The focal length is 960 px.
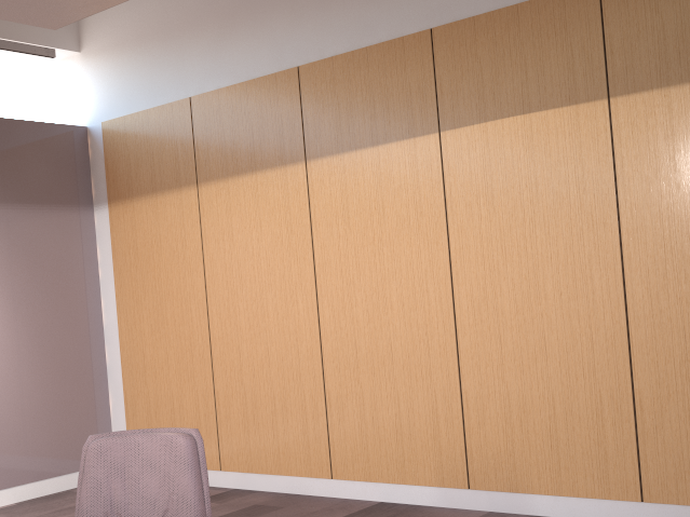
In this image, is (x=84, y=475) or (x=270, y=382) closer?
(x=84, y=475)

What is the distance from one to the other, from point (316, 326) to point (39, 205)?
8.72ft

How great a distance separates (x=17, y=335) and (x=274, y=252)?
7.33 feet

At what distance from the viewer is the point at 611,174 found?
546 cm

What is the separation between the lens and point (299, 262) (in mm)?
6804

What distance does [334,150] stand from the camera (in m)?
6.60

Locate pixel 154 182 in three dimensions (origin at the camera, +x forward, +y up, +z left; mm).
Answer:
(7679, 610, 1535)

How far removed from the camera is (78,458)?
306 inches

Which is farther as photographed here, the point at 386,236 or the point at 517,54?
the point at 386,236

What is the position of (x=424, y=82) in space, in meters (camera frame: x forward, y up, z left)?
(6.17, 1.11, -0.50)

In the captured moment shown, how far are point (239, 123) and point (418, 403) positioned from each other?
248 cm

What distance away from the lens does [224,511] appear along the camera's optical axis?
21.2 feet

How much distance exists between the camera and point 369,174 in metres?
6.43

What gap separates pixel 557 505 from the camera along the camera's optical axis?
5.69 metres

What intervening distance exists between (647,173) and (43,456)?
5.03 m

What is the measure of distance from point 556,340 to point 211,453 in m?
3.03

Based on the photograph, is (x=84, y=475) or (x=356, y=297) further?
(x=356, y=297)

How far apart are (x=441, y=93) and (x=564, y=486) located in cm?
251

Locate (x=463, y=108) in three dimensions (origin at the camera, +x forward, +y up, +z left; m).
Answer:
(6.01, 0.92, -0.73)

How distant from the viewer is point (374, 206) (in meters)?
6.41

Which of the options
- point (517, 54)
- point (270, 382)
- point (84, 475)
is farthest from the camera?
point (270, 382)

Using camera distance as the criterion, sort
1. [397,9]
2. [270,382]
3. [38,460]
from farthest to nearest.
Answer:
1. [38,460]
2. [270,382]
3. [397,9]

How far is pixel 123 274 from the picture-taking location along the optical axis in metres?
7.93
